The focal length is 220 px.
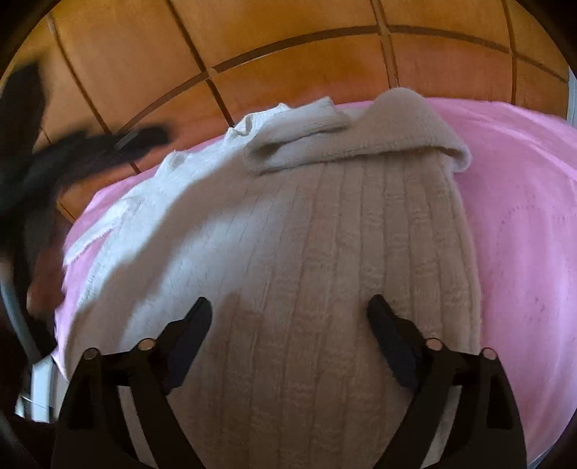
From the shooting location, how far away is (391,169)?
0.17 metres

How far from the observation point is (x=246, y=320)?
123mm

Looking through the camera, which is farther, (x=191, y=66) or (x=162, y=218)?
(x=191, y=66)

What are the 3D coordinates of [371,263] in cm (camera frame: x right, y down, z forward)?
(4.9, 1.1, 12.3)

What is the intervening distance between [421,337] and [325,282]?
0.209ft

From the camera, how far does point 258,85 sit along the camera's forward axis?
40.8 cm

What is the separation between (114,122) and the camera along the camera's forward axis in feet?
1.43

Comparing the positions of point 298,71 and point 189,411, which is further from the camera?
point 298,71

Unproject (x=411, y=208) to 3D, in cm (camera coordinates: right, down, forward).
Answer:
(8.7, -2.4, 13.6)

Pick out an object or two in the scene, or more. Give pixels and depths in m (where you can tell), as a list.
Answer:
- small sweater (307,252): 0.141 m
- pink cover (516,202)

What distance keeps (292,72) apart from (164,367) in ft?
1.73

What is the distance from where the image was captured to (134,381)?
48mm

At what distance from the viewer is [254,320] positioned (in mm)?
121

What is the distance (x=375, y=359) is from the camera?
89 mm

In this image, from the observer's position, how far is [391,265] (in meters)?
0.12

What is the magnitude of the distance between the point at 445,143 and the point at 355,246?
0.13m

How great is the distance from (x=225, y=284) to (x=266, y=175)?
0.417 feet

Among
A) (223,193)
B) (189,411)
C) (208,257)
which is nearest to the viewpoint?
(189,411)
